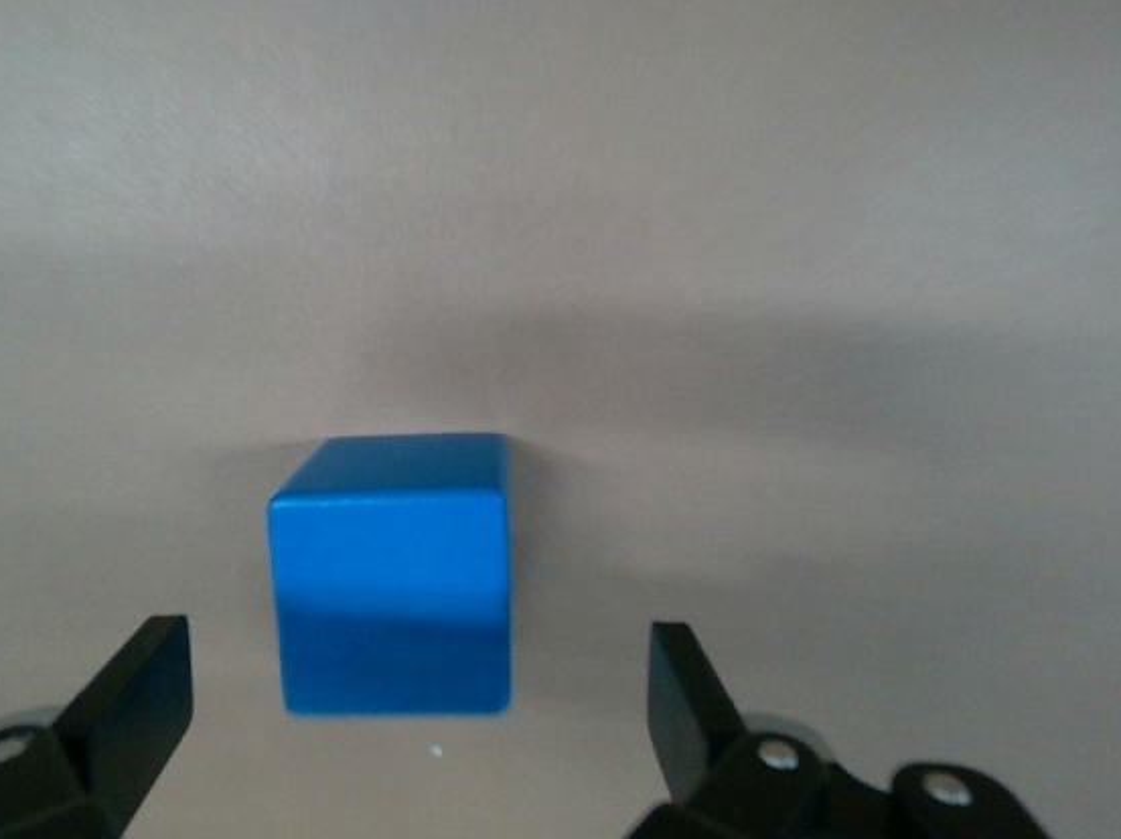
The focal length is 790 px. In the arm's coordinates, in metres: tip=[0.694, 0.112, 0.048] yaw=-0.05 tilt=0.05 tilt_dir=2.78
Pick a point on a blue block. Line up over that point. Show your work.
Blue block: at (394, 574)
Going straight down, the gripper lands at: (427, 641)
Gap right in the picture ≈ -0.007 m
Gap up in the picture ≈ 0.016 m
Picture right, in the arm's axes = (cos(yaw), sin(yaw)) = (cos(-0.05), sin(-0.05)) = (0.999, -0.050)
Picture up, in the arm's axes = (-sin(yaw), cos(yaw)) = (0.050, 0.999)
Move = gap right · picture right + gap up · picture up = -0.007 · (0.999, -0.050) + 0.016 · (0.050, 0.999) = (-0.006, 0.016) m
Target = tip + move = (0.694, 0.112) + (-0.006, 0.016) = (0.688, 0.128) m
Distance to move = √((-0.006)² + 0.016²) = 0.017 m
Lined up to begin with (within 0.02 m)? 0.017 < 0.02, so yes
